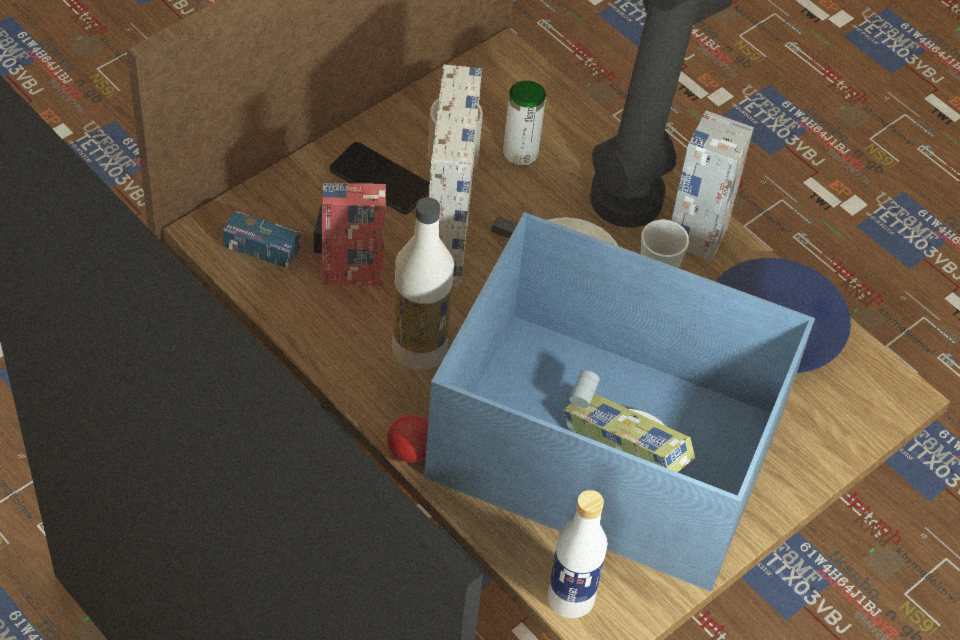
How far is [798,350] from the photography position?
240.8cm

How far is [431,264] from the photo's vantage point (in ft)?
8.071

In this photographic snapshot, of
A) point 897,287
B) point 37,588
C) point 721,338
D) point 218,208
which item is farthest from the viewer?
point 897,287

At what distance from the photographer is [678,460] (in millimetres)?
2425

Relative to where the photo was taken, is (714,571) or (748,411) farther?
(748,411)

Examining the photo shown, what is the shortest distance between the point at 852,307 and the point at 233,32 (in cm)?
154.1

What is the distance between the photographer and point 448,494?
8.225 ft

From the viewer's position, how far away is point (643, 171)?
106.95 inches

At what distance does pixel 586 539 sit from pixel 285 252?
0.671 metres

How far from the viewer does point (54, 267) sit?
7.501 feet

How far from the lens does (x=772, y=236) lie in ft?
12.284

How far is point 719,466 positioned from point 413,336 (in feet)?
1.451

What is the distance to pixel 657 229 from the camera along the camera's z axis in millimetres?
2691

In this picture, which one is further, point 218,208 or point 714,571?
point 218,208

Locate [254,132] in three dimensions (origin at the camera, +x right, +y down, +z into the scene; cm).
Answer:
(-32.3, -26.9, 275.3)

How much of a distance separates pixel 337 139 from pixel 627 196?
445mm

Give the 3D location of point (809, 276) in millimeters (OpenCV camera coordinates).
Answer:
(470, -62, 2740)

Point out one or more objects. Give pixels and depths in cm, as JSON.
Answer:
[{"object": "box", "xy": [455, 157], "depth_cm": 250.6}]
